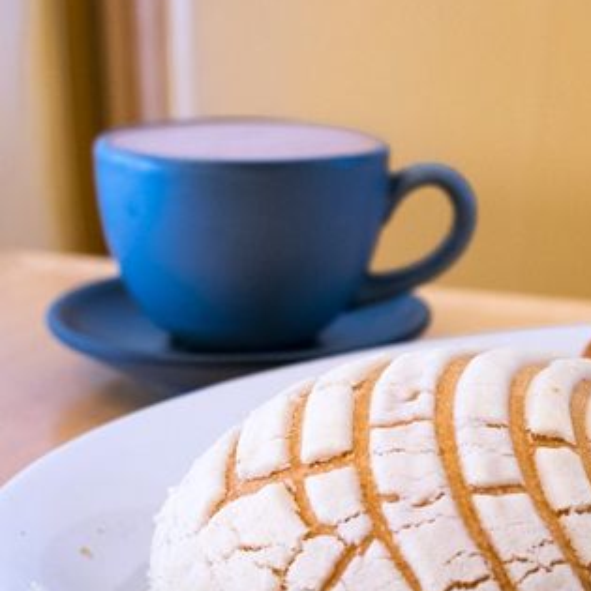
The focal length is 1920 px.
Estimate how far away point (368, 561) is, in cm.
45.5
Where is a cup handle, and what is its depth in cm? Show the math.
Location: (445, 244)
Opposite edges: (381, 301), (456, 171)
Size in pixels = sqrt((456 - 381)^2 + (301 - 171)^2) = 150 px
Real size ≈ 5.5 cm
Depth = focal length * real size / size in pixels = 1920 * 5.5 / 150 = 70.4 cm
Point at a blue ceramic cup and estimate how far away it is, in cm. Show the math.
Location: (259, 224)
Opposite edges: (102, 220), (473, 227)
Size in pixels = sqrt((473 - 102)^2 + (227 - 220)^2) = 371 px
Real size ≈ 12.7 cm
Depth = focal length * real size / size in pixels = 1920 * 12.7 / 371 = 65.7 cm
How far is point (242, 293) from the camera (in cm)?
65.5
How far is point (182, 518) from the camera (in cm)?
48.2
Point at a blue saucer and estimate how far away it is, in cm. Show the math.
Location: (186, 368)
Opposite edges: (55, 334), (426, 323)
Size in pixels = sqrt((426 - 55)^2 + (334 - 323)^2) = 371 px
Real size ≈ 13.2 cm
Depth = focal length * real size / size in pixels = 1920 * 13.2 / 371 = 68.3 cm
